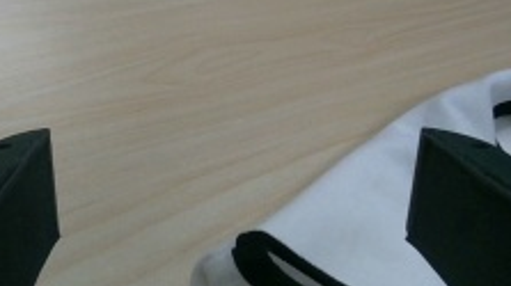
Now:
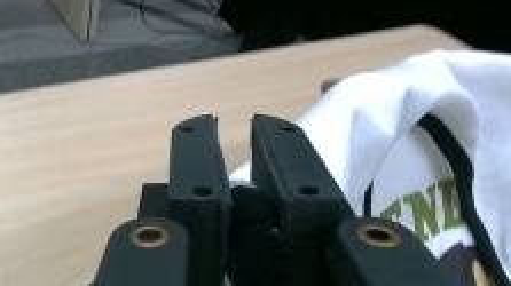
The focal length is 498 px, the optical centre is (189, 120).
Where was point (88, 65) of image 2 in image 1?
out of view
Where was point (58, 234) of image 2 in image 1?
[166, 23]
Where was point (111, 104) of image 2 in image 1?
out of view
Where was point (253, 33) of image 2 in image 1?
out of view
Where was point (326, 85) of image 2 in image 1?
out of view
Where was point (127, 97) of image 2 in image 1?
out of view
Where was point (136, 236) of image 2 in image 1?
on the gripper
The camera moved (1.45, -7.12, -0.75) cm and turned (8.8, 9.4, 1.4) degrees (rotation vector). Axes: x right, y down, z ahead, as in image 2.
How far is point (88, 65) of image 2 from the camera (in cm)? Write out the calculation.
Match in image 1: out of view, so can't triangulate
Depth ≈ 166.5 cm
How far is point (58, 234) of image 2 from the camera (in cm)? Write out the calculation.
Match in image 1: (166, 23)
Lens distortion: small
With the camera's turn undone = (166, 23) rotated by (-8.8, -9.4, -1.4) degrees = (82, 101)
Parallax in y = 101 - 234 = -133 px
Pixels from centre = 101 - 120 = -19 px
Depth = (focal length · move down - pixels from centre · move ahead) / parallax = (498 · (-7.12) - (-19) · (-0.75)) / (-133) = (-3545.76 - 14.25) / (-133) = -3560.01 / (-133) = 26.8 cm
